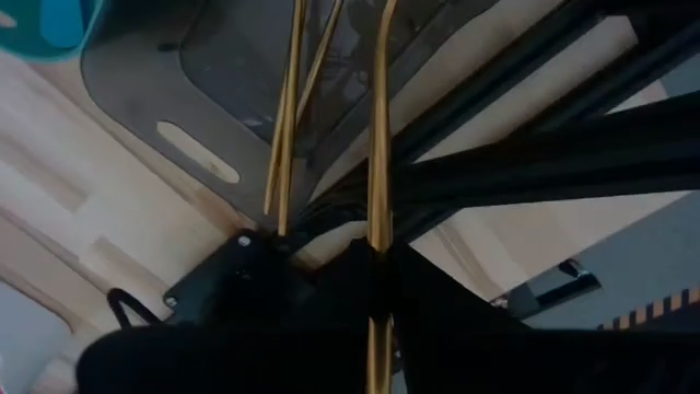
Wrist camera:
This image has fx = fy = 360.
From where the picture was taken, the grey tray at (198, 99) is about 26.8 centimetres away.
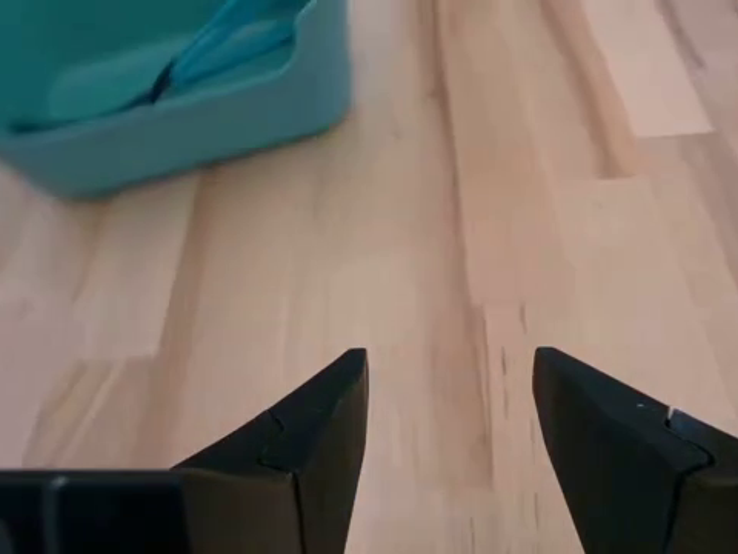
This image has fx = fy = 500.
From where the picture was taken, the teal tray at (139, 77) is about 32.5 centimetres away.
